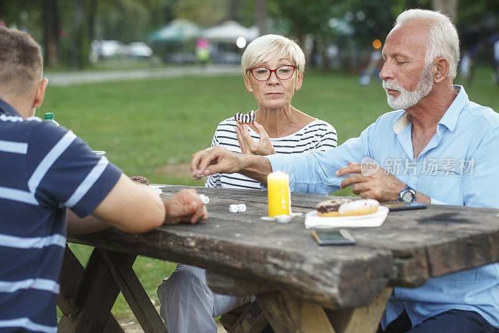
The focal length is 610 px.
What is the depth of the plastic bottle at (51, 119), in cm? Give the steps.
Endpoints: (43, 117), (59, 124)
Actual span: about 8.4 cm
Apparent span = sqrt((59 - 43)^2 + (124 - 117)^2) = 17 px
Depth = focal length * actual span / apparent span = 610 * 8.4 / 17 = 301.4 cm
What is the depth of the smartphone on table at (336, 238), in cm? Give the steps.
Endpoints: (313, 238), (352, 237)
Actual span: about 12.1 cm
Apparent span = sqrt((352 - 313)^2 + (238 - 237)^2) = 39 px
Depth = focal length * actual span / apparent span = 610 * 12.1 / 39 = 189.3 cm
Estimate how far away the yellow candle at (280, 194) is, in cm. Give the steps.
Endpoints: (277, 170), (279, 215)
Actual span: about 17.5 cm
Apparent span = sqrt((279 - 277)^2 + (215 - 170)^2) = 45 px
Depth = focal length * actual span / apparent span = 610 * 17.5 / 45 = 237.2 cm
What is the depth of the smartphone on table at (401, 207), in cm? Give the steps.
Endpoints: (382, 205), (426, 205)
Actual span: about 17.1 cm
Apparent span = 426 - 382 = 44 px
Depth = focal length * actual span / apparent span = 610 * 17.1 / 44 = 237.1 cm
